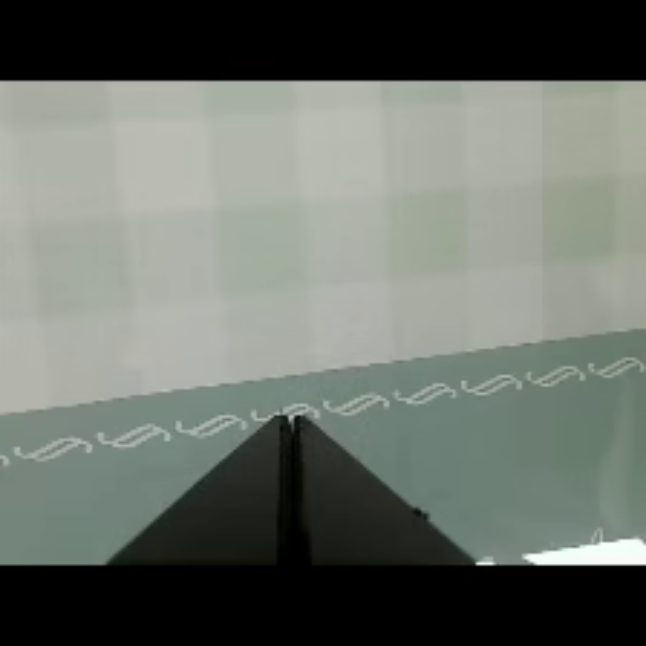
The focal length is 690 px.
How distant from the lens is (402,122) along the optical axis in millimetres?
315

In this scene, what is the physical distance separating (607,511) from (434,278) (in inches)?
6.42

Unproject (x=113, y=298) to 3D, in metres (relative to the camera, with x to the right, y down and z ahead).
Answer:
(-0.082, -0.016, 0.302)

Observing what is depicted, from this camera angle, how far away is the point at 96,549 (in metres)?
0.32

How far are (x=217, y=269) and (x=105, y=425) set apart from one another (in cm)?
8.6

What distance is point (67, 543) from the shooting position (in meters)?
0.32

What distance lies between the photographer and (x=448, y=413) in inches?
13.51

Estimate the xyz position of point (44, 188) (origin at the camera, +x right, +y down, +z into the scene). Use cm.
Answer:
(-10.7, -6.1, 28.9)

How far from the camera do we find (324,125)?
308 millimetres

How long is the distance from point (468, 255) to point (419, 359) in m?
0.06

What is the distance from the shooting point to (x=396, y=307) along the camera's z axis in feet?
1.08

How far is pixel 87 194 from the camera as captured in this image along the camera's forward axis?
293 mm

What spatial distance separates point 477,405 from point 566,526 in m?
0.09

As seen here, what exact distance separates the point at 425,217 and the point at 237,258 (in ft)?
0.29

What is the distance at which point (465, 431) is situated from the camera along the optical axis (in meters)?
0.35

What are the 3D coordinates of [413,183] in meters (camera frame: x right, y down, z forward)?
(0.052, -0.070, 0.320)

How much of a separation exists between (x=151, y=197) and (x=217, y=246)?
3.5cm

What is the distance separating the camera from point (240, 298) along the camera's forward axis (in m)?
0.31
